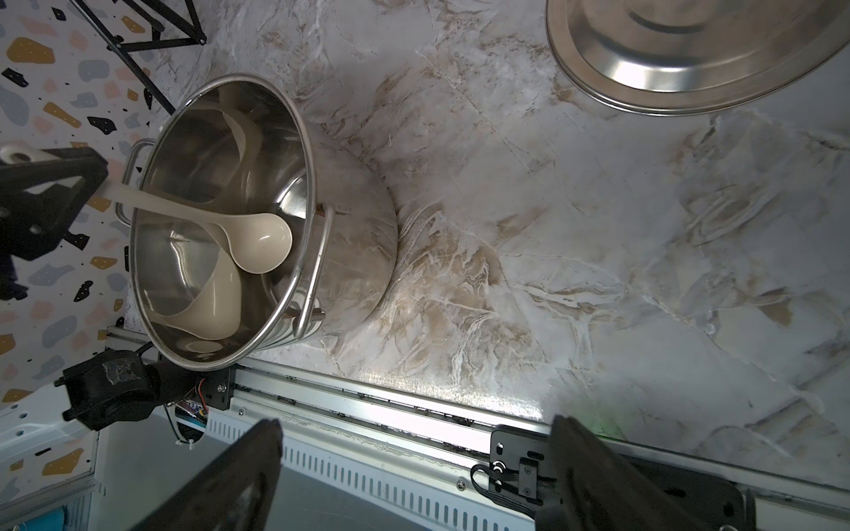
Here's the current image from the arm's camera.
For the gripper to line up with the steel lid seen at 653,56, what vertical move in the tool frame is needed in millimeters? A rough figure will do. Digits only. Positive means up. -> 127
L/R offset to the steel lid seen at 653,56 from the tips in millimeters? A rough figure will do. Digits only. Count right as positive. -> 221
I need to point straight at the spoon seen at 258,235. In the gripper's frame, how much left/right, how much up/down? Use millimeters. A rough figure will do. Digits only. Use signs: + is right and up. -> [-223, -61]
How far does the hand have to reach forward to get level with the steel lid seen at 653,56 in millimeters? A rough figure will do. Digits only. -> 274
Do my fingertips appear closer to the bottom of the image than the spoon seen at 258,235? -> yes
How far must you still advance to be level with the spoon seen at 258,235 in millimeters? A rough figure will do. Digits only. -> 317
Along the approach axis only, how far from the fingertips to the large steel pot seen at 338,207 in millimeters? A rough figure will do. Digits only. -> 186
